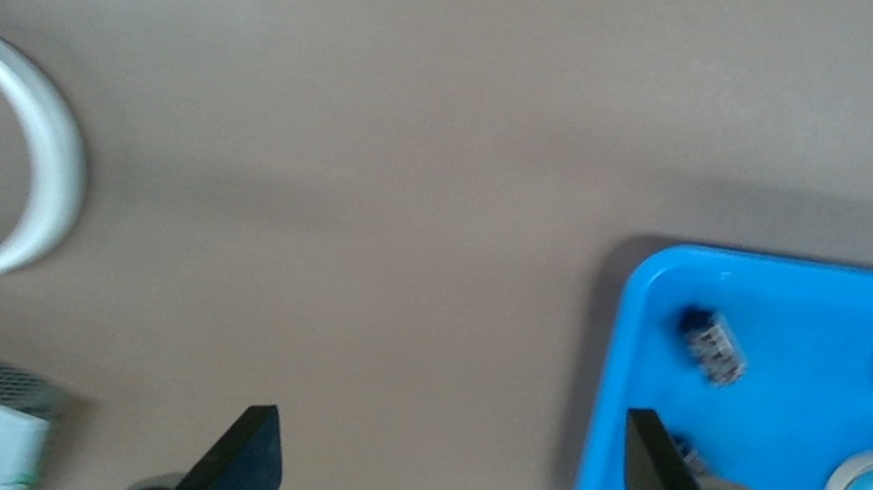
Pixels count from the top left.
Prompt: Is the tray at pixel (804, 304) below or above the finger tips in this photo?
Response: Above.

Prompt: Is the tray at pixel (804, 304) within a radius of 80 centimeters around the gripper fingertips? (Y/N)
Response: Y.

